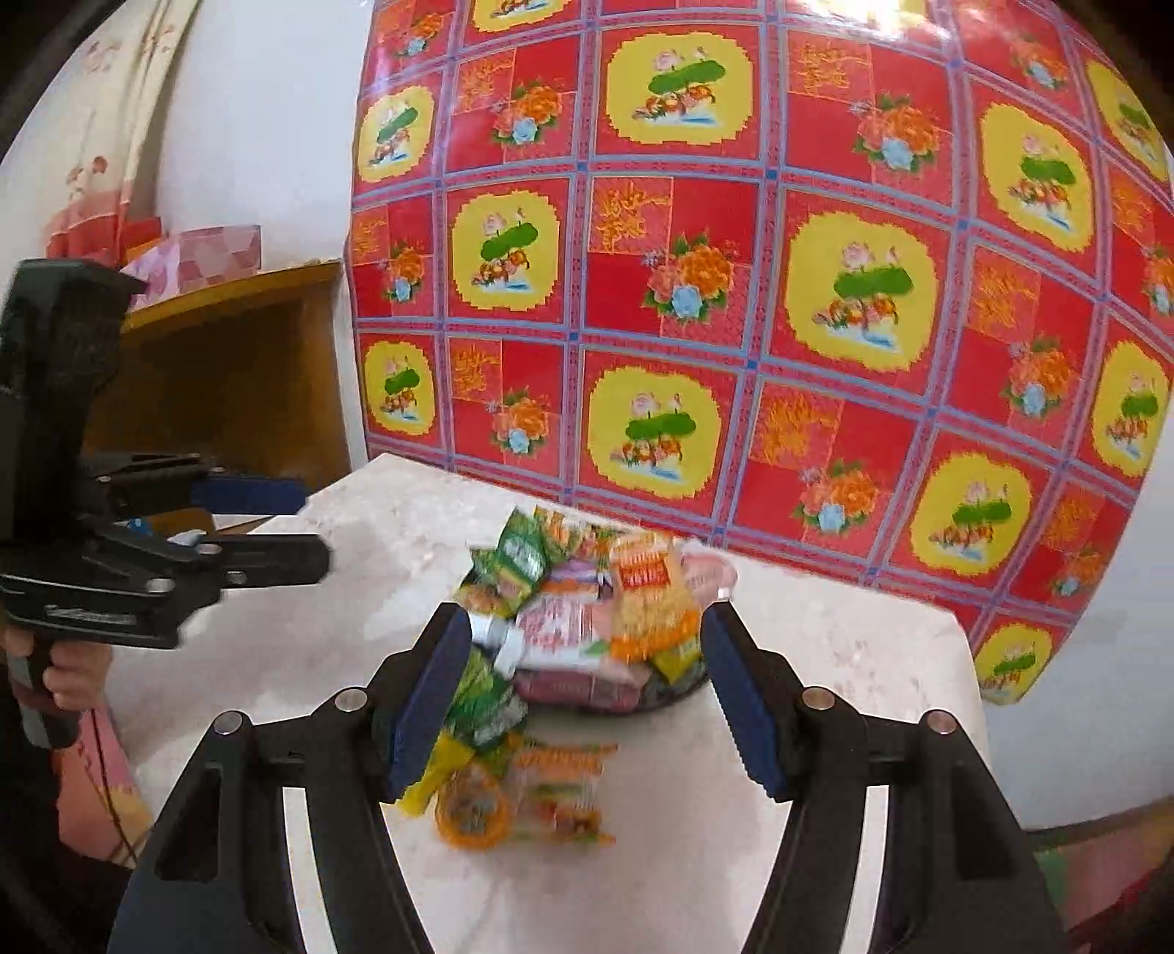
Prompt: How wide does the orange rice cracker packet @ (658, 614) measure? A rough figure will do. Use a full sentence.
Response: The span of the orange rice cracker packet @ (658, 614) from edge to edge is 4 cm.

Prompt: what is distance of the green packet @ (486, 707) to the camera
A rough figure will do. Tell me briefly.
Response: The green packet @ (486, 707) sits 19 cm from the camera.

Prompt: Let me know the depth of the orange rice cracker packet @ (658, 614). A rough figure will do. Use a full sentence.
Response: From where the picture was taken, the orange rice cracker packet @ (658, 614) is about 22 cm away.

